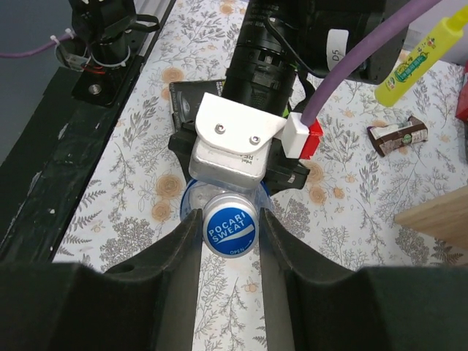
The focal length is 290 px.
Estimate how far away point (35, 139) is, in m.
0.438
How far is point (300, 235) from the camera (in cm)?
44.2
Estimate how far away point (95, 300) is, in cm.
3.3
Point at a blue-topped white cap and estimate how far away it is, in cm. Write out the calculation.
Position in the image: (231, 219)
Opposite edges: (231, 194), (231, 257)
Size in the image = 257 - 194 = 63 px
Actual size: about 3.1 cm
Distance = focal length * actual size / size in the image = 290 * 3.1 / 63 = 14.3 cm
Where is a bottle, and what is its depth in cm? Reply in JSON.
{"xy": [447, 32], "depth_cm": 42.9}
